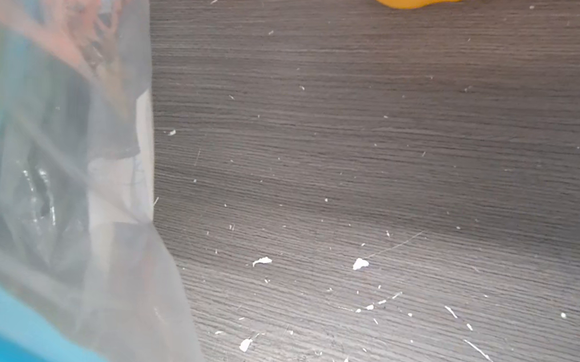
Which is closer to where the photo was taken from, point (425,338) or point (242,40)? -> Point (425,338)
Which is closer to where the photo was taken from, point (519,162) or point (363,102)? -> Point (519,162)
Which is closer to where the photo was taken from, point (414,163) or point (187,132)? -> Point (414,163)
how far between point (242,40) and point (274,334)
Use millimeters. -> 216mm
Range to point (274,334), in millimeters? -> 273mm
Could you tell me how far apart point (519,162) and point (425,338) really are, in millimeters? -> 117mm
